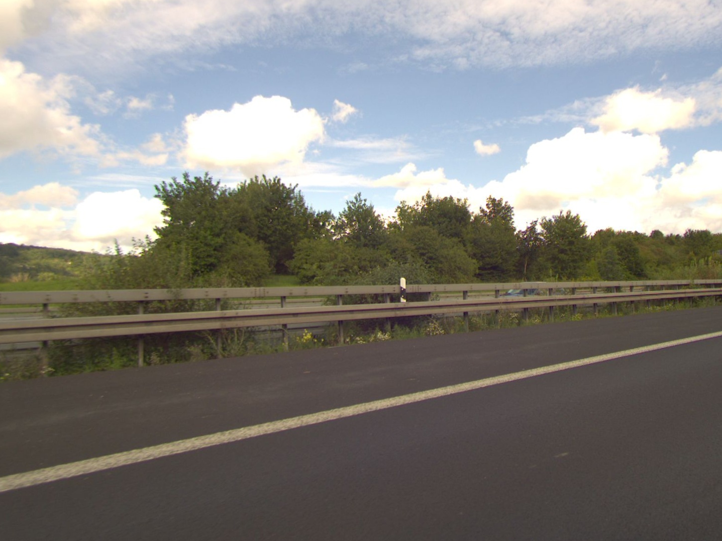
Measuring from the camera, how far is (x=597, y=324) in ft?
41.5

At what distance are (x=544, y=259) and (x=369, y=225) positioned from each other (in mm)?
22604

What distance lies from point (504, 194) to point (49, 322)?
47427 millimetres

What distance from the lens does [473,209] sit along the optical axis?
48.6 metres

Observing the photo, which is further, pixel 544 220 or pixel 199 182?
pixel 544 220

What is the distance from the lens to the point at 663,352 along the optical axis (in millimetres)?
8370

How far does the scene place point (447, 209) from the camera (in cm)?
4703

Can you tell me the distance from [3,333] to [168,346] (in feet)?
8.35

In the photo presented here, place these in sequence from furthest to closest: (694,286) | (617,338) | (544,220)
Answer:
(544,220) → (694,286) → (617,338)

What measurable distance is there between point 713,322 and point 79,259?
1540 cm

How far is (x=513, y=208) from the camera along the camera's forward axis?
5067cm

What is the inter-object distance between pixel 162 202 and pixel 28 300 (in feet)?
92.6

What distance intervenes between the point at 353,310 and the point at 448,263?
1207 inches

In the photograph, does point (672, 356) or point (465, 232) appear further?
point (465, 232)

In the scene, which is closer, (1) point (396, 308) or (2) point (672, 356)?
(2) point (672, 356)

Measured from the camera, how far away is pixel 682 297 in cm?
2078

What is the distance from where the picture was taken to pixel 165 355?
9550 mm

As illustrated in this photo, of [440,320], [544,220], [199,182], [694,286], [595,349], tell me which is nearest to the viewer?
[595,349]

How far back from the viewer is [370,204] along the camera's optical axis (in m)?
44.9

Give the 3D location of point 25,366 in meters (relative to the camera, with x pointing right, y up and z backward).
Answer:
(-5.10, -1.42, -7.96)

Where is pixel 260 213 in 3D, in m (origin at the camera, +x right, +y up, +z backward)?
(-8.71, 4.85, -43.90)

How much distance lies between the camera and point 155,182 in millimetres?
33738

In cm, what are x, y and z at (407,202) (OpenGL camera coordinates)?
(494, 686, -5110)
